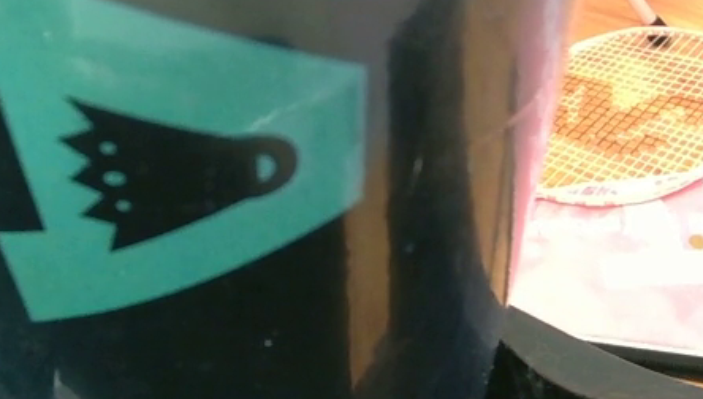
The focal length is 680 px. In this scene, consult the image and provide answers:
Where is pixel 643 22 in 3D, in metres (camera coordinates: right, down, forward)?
(0.282, -0.173, 0.685)

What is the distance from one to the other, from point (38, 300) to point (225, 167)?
0.85 inches

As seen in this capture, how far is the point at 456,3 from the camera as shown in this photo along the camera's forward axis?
0.054 m

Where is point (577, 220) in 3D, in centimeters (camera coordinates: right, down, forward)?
(16.7, 1.5, 52.8)

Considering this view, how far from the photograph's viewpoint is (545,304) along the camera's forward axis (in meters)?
0.487

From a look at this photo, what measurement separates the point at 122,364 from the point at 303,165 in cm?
2.5

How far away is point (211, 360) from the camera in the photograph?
62mm

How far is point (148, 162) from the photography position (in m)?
0.052

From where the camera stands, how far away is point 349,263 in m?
0.061

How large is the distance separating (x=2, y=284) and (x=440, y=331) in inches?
1.68

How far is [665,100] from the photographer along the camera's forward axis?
0.596m

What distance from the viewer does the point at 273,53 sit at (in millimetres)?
49

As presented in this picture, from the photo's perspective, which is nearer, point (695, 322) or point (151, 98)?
point (151, 98)

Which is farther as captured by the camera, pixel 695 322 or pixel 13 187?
pixel 695 322

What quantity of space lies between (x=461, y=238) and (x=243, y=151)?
0.98 inches

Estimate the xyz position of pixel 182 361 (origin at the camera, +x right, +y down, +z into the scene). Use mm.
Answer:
(-15, 15, 61)

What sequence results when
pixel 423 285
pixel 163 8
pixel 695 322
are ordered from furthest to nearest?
pixel 695 322 → pixel 423 285 → pixel 163 8

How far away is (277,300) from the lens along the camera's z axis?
6.0 cm

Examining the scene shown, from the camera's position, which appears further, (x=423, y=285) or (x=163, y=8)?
(x=423, y=285)

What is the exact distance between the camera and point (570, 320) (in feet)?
1.559

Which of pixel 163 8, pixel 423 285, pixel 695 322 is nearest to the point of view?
pixel 163 8

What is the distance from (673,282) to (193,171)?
48.3 centimetres
